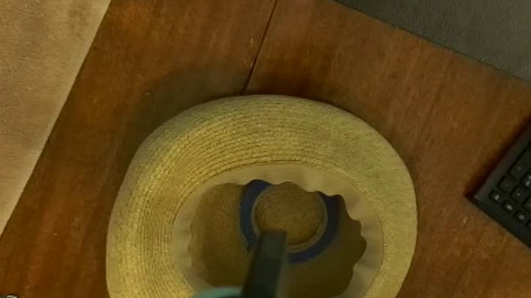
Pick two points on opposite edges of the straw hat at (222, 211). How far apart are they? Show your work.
Actual span ≈ 30.0 cm
Endpoints: (115, 203), (415, 226)
Span in the image = √((415 − 115)² + (226 − 203)²) = 301 px
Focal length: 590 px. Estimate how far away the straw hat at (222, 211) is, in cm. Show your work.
Depth = focal length × actual span ÷ span in the image = 590 × 30.0 ÷ 301 = 58.8 cm
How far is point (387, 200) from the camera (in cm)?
58.6
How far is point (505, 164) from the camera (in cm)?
65.6
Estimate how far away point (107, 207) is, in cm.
65.7
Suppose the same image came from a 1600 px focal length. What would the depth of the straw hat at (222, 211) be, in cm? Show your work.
Depth = focal length × actual span ÷ span in the image = 1600 × 30.0 ÷ 301 = 159.5 cm
